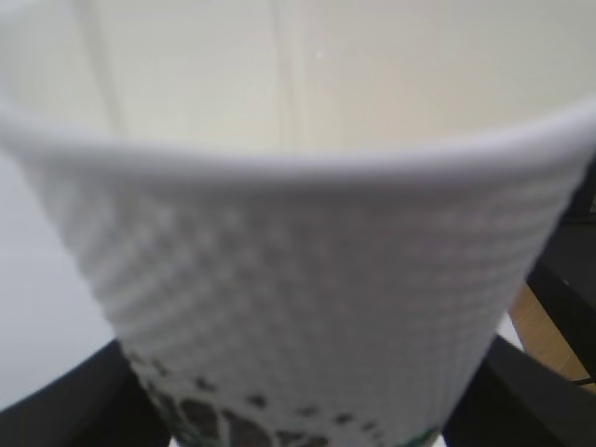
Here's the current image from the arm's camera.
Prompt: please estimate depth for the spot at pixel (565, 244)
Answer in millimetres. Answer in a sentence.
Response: In camera coordinates, the spot at pixel (565, 244) has a depth of 363 mm.

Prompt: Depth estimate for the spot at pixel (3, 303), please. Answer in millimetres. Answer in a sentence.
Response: The range from the camera to the spot at pixel (3, 303) is 323 mm.

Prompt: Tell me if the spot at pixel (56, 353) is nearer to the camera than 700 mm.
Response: yes

